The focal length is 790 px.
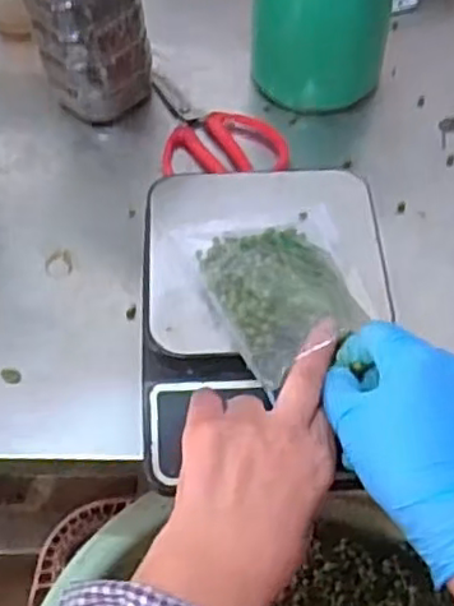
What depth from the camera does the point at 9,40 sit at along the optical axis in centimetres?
72.1

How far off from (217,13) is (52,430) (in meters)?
0.433

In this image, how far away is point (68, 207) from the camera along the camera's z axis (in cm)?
59.8

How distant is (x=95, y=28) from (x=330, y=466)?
1.233 ft

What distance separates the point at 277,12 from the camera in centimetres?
62.0

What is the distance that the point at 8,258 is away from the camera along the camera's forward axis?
57.3 cm

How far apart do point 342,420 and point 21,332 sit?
0.253 meters

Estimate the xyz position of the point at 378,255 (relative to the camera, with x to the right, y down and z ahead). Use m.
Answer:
(0.094, -0.029, 0.498)

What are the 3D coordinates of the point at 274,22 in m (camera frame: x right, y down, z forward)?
(0.036, -0.213, 0.625)

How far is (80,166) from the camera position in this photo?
0.625 m

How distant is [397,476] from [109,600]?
0.138 metres

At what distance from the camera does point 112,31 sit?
1.963ft

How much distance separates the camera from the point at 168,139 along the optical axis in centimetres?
63.1

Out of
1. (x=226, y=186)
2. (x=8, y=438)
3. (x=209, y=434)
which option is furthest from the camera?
(x=226, y=186)

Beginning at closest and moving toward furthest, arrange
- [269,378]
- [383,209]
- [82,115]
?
1. [269,378]
2. [383,209]
3. [82,115]

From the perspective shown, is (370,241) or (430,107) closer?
(370,241)

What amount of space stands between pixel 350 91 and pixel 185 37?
162 mm

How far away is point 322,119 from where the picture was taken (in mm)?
655

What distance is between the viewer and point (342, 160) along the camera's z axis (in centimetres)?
62.2

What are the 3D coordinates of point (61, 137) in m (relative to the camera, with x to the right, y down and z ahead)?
(-0.133, -0.133, 0.649)

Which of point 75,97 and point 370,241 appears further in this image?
point 75,97

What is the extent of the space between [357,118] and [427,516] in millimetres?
397

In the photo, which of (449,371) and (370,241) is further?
(370,241)
